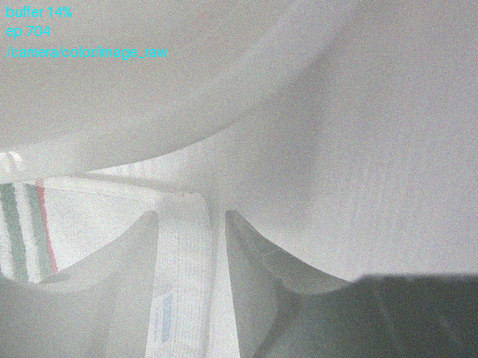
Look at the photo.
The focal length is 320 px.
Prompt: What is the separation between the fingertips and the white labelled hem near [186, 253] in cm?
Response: 2.6 cm

